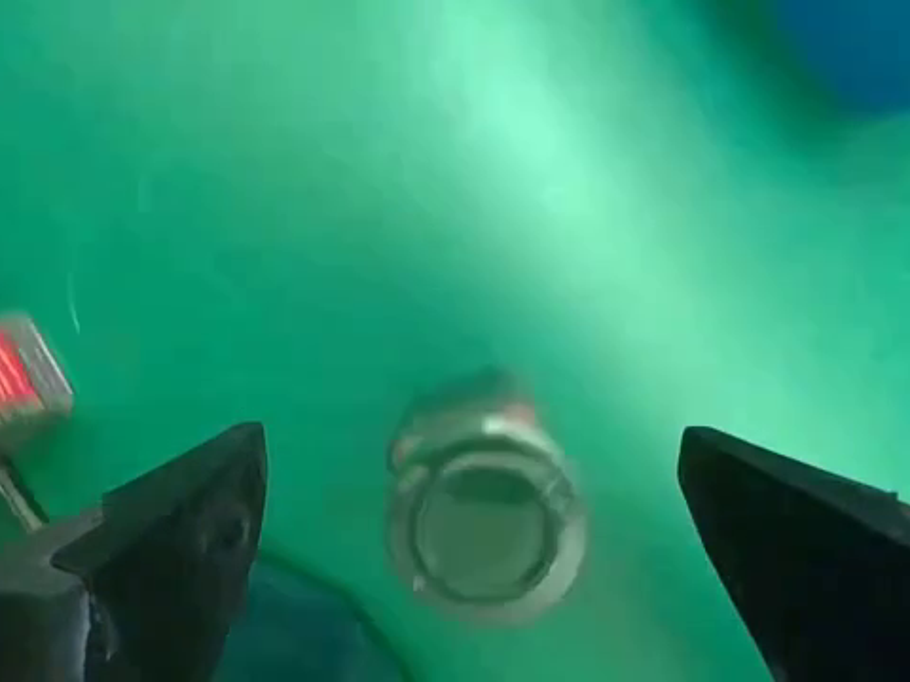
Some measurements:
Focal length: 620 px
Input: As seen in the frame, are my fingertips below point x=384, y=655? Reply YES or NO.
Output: NO.
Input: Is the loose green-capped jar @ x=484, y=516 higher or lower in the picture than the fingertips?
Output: In the picture, the loose green-capped jar @ x=484, y=516 appears lower than the fingertips.
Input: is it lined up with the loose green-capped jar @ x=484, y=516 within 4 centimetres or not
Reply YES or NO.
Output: YES
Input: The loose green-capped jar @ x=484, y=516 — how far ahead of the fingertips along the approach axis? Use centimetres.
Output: 1.5 centimetres ahead.
